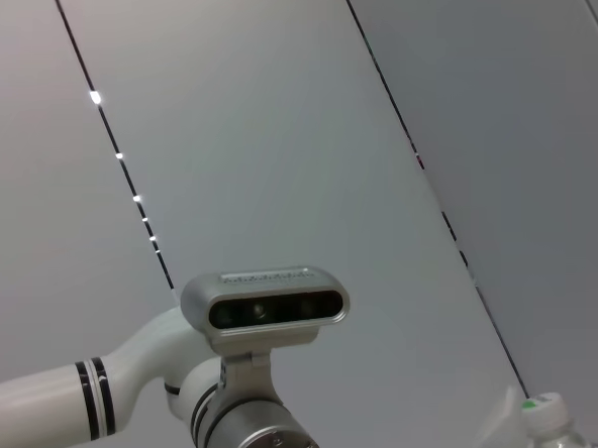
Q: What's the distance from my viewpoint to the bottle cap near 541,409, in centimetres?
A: The bottle cap near 541,409 sits about 40.6 centimetres away.
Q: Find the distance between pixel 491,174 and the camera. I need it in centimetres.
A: That's 75.4 centimetres.
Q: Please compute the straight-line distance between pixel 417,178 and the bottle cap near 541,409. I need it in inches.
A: Approximately 21.2 inches.
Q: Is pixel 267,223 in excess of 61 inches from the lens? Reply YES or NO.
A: NO
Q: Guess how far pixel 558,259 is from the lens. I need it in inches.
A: 27.3 inches from the camera.
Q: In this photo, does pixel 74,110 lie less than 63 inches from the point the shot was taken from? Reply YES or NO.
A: YES
